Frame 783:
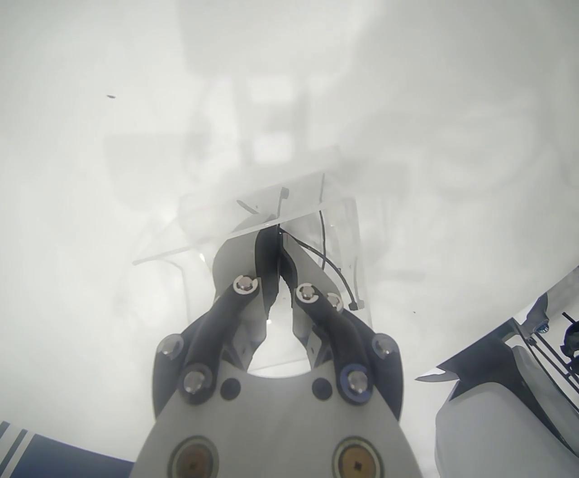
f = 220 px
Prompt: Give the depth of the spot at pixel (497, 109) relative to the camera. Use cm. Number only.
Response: 9.8

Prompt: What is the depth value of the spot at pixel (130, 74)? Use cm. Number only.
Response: 9.0

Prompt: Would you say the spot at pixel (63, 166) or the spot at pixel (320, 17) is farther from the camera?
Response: spot at pixel (63, 166)

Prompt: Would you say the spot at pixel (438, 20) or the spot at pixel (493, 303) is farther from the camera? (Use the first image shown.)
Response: spot at pixel (493, 303)

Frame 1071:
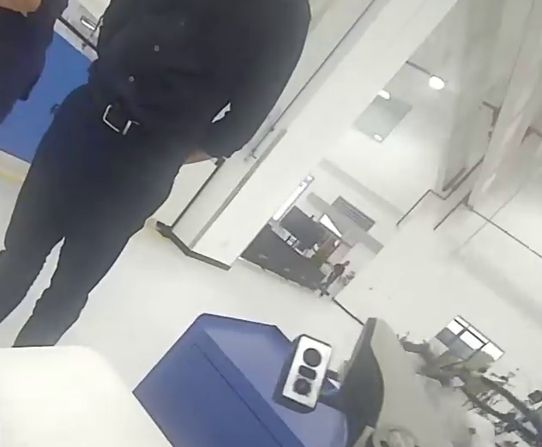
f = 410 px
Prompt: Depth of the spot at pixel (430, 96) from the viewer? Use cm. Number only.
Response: 690.4

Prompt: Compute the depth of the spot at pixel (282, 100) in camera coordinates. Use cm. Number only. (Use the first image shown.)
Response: 9.7

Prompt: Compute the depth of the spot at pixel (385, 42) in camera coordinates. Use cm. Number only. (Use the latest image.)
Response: 448.0

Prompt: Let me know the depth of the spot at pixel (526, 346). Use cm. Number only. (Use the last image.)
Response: 608.8

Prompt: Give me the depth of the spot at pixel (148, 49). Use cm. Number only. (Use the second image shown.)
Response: 92.2

